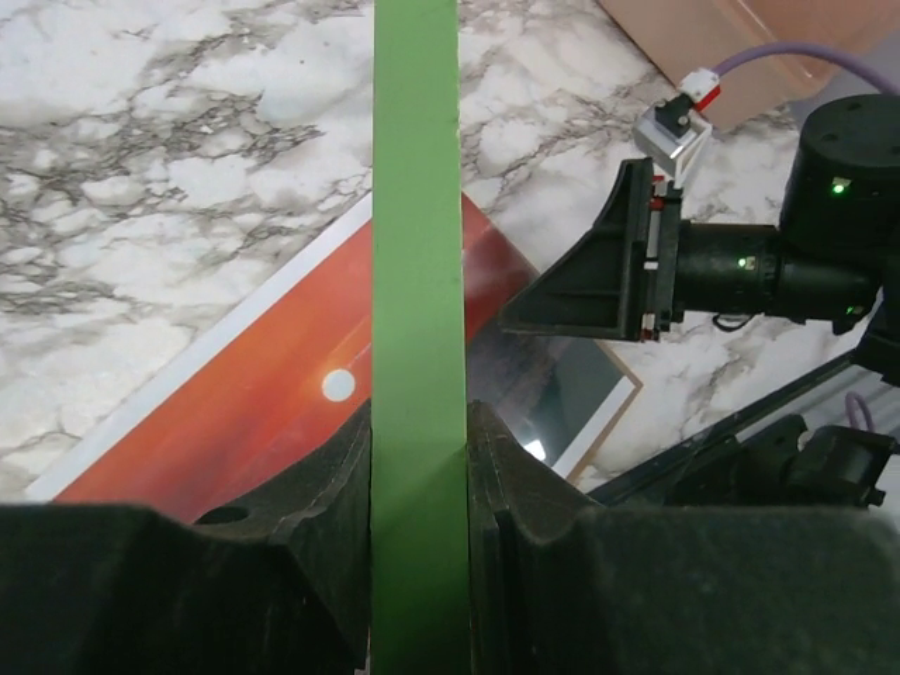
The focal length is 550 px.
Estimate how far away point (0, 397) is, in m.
0.37
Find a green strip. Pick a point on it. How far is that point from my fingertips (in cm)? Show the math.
Where the fingertips would meet: pixel (430, 413), depth ≈ 14.9 cm
Green strip: pixel (419, 533), depth ≈ 11.1 cm
Forward = object depth - fingertip depth = 11.1 - 14.9 = -3.8 cm
Right of the fingertips ≈ 0.0 cm
Down from the fingertips ≈ 1.9 cm
Total distance = sqrt(forward^2 + right^2 + down^2) = sqrt((-3.8)^2 + 0.0^2 + 1.9^2) = 4.2 cm
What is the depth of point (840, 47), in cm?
46.8
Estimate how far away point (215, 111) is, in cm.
43.5
